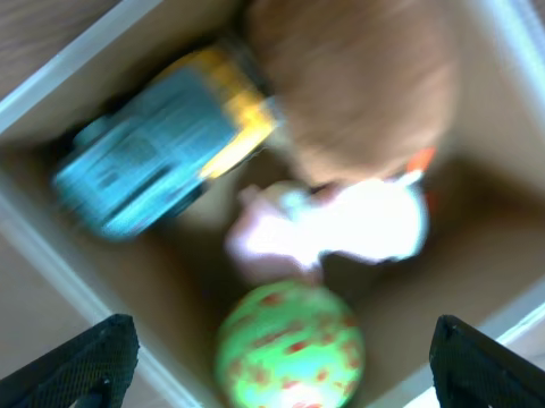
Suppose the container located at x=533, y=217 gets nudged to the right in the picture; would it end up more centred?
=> No.
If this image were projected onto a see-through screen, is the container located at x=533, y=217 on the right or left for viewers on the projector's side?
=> Right.
